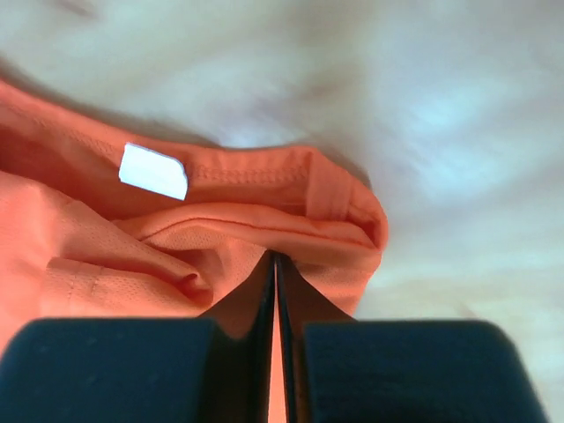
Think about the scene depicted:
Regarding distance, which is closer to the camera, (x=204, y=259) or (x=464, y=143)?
(x=464, y=143)

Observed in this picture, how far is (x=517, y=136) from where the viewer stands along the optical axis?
0.112 meters

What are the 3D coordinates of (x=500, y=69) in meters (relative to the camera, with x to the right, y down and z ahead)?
(0.069, -0.043, 0.104)

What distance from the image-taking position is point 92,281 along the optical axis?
0.132 meters

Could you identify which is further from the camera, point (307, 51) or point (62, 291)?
point (62, 291)

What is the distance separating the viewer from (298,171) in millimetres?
128

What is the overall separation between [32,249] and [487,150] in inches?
7.42

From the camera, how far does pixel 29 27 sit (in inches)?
4.72

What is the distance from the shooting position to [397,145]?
120mm

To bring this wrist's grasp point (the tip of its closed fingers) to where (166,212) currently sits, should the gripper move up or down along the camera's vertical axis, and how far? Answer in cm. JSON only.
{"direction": "up", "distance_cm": 1.9}

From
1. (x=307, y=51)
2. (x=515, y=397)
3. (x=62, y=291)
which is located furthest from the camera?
(x=62, y=291)

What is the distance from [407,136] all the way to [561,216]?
2.55 inches

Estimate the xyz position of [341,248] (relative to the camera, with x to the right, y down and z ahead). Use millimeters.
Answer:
(24, 14, 129)

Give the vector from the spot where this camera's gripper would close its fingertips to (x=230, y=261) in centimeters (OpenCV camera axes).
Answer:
(-1.9, 0.1, -0.6)

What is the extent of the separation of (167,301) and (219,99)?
8.1 centimetres

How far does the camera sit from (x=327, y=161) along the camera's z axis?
0.404 ft

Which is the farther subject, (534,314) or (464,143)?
(534,314)

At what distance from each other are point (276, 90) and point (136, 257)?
0.085 m

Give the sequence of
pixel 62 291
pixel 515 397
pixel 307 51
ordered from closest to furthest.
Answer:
1. pixel 515 397
2. pixel 307 51
3. pixel 62 291

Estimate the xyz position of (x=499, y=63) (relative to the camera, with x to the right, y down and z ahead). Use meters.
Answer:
(0.068, -0.045, 0.103)

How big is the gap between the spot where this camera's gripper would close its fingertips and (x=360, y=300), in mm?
45

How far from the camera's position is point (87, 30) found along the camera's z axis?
0.117 m

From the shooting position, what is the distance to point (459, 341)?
0.032m

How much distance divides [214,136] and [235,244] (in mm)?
44

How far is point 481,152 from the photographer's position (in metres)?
0.116

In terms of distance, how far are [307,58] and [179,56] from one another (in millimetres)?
44

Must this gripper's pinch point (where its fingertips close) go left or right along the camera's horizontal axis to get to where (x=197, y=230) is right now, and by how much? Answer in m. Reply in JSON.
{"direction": "left", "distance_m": 0.031}
